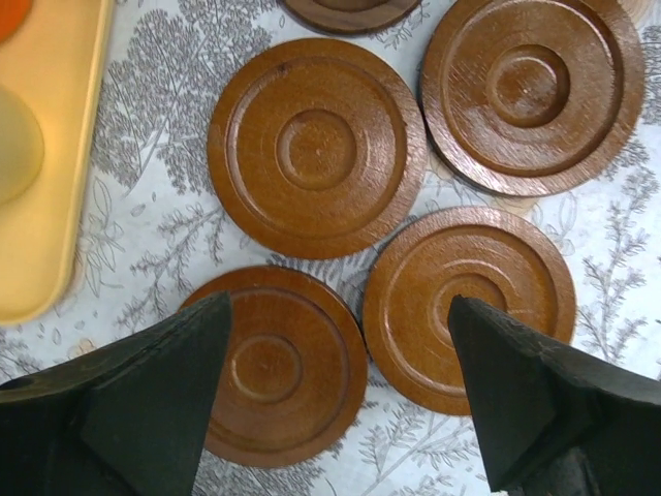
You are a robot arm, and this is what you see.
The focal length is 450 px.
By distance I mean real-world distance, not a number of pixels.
How far off is the spot at (121, 40) from the spot at (422, 73)? Use a full sentence.
Answer:
The real-world distance between the spot at (422, 73) and the spot at (121, 40) is approximately 0.155 m.
Determine the distance from the spot at (151, 142) to the spot at (135, 266). Use a full sentence.
Answer:
Between the spot at (151, 142) and the spot at (135, 266), the distance is 0.067 m.
Camera distance of the spot at (135, 266)? Use a full sentence.
Answer:
The estimated depth of the spot at (135, 266) from the camera is 0.243 m.
Let me know the depth of the spot at (422, 73). Use a full sentence.
Answer:
The depth of the spot at (422, 73) is 0.216 m.
Let me know the depth of the spot at (121, 40). Use a full sentence.
Answer:
The depth of the spot at (121, 40) is 0.232 m.
Where along the depth axis is the spot at (139, 211), counting from the camera? Use a full sentence.
Answer:
Measured from the camera, the spot at (139, 211) is 0.240 m away.
Tell me the distance between the camera and the spot at (540, 247). Use a full sentence.
Answer:
From the viewpoint of this photo, the spot at (540, 247) is 0.219 m away.
Any idea how far the spot at (285, 32) is from the spot at (139, 211)? Use a full sentence.
Answer:
A straight line from the spot at (285, 32) to the spot at (139, 211) would be 0.120 m long.
